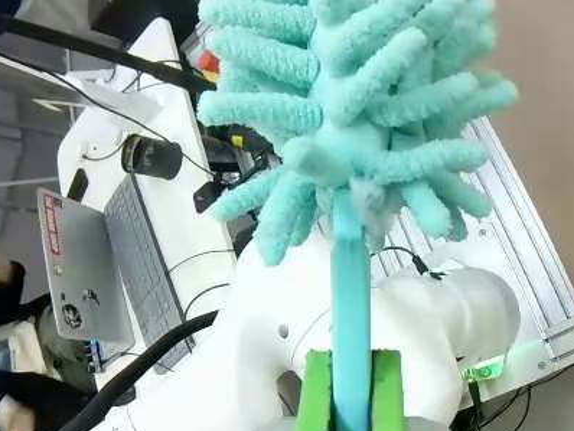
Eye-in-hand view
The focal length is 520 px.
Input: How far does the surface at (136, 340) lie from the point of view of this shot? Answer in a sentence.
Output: The distance from the camera to the surface at (136, 340) comes out to 1.102m.
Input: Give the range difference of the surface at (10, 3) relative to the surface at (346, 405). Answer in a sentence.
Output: Seen from the camera, the surface at (10, 3) lies further off than the surface at (346, 405) by about 2.227m.
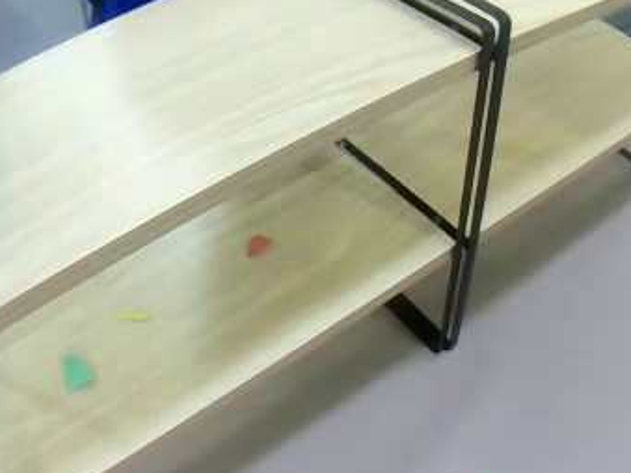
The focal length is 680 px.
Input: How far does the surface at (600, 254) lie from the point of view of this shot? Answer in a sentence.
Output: The distance from the camera to the surface at (600, 254) comes out to 0.726m.
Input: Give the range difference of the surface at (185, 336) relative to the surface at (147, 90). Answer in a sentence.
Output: Seen from the camera, the surface at (185, 336) lies further off than the surface at (147, 90) by about 0.103m.
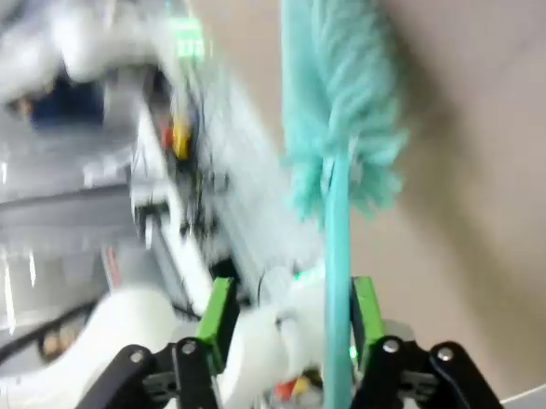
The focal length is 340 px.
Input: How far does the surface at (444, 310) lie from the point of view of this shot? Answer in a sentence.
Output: The distance from the camera to the surface at (444, 310) comes out to 0.262m.
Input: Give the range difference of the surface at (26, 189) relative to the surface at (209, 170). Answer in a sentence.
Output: Seen from the camera, the surface at (26, 189) lies further off than the surface at (209, 170) by about 1.893m.
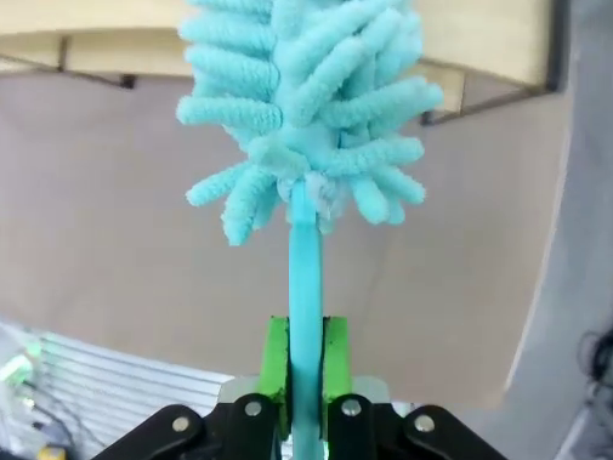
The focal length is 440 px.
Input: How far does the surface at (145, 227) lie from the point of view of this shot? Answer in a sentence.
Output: The distance from the camera to the surface at (145, 227) comes out to 0.585m.
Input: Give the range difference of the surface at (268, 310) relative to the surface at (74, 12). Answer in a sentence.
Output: Seen from the camera, the surface at (268, 310) lies further off than the surface at (74, 12) by about 0.384m.
